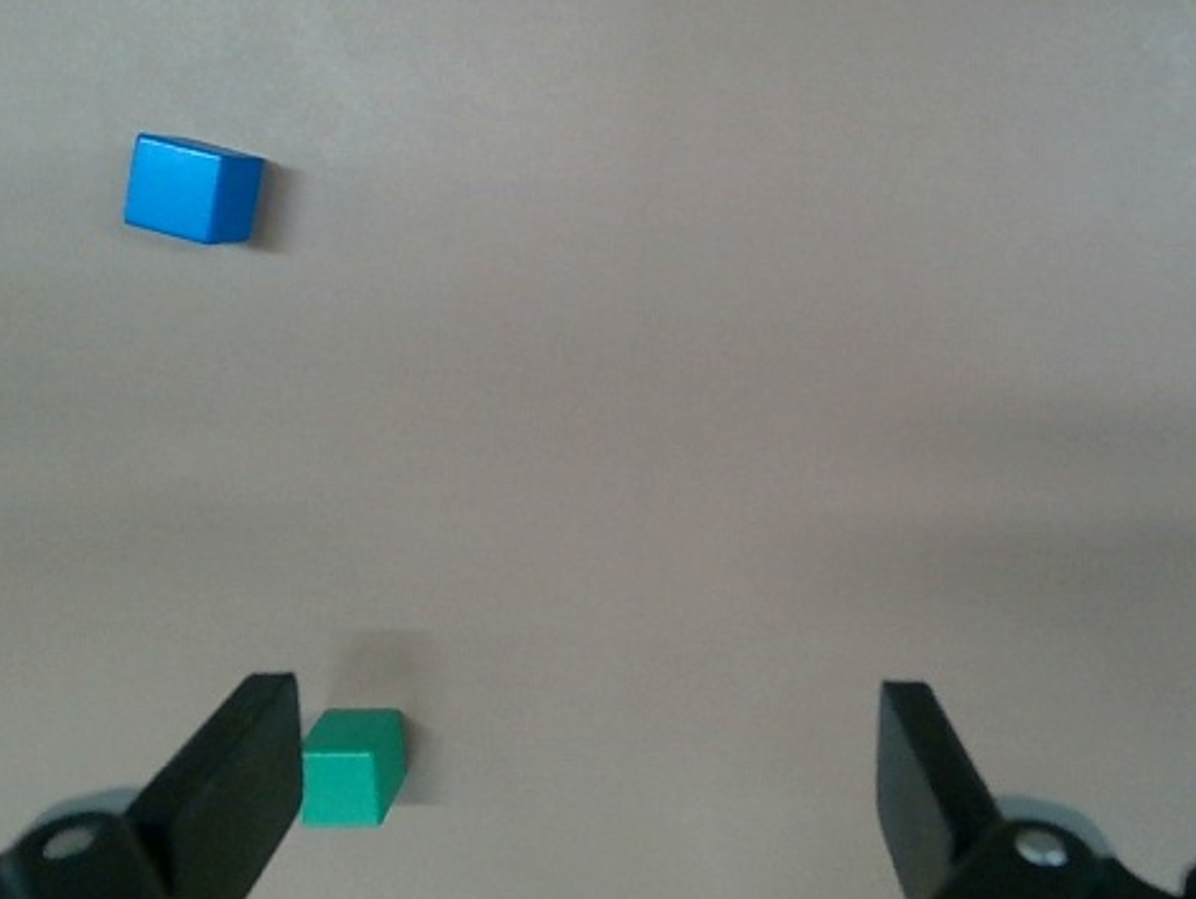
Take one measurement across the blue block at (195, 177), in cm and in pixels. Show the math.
Real size: about 5.1 cm
Opposite edges: (183, 237), (202, 144)
Size in pixels = sqrt((202 - 183)^2 + (237 - 144)^2) = 95 px
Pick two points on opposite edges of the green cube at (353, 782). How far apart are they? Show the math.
Real size: about 6.5 cm
Opposite edges: (353, 711), (353, 826)
Size in pixels = 826 - 711 = 115 px
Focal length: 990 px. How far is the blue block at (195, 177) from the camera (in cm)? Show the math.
Distance = focal length * real size / size in pixels = 990 * 5.1 / 95 = 53.1 cm
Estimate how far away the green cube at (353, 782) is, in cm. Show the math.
Distance = focal length * real size / size in pixels = 990 * 6.5 / 115 = 56.0 cm
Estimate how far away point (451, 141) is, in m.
0.565
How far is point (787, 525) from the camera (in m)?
0.593
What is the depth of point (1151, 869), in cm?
61.8
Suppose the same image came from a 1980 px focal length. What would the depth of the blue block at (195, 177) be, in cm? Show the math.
Distance = focal length * real size / size in pixels = 1980 * 5.1 / 95 = 106.3 cm
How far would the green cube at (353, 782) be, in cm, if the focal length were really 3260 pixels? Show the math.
Distance = focal length * real size / size in pixels = 3260 * 6.5 / 115 = 184.3 cm
